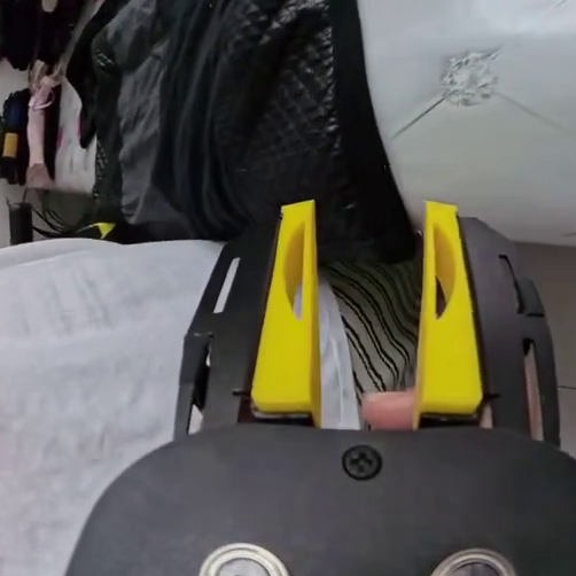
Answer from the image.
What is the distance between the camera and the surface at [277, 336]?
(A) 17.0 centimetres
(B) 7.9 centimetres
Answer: B
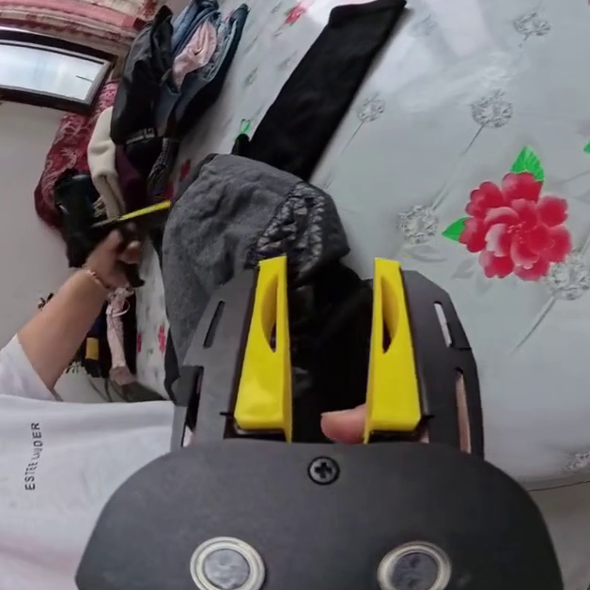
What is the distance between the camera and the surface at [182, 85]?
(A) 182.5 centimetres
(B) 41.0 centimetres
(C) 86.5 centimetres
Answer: B
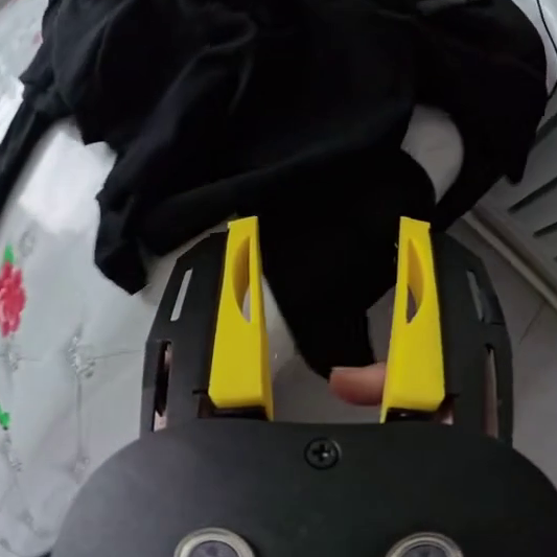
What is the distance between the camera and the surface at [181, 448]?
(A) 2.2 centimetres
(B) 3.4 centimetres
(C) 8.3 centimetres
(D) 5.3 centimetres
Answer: D
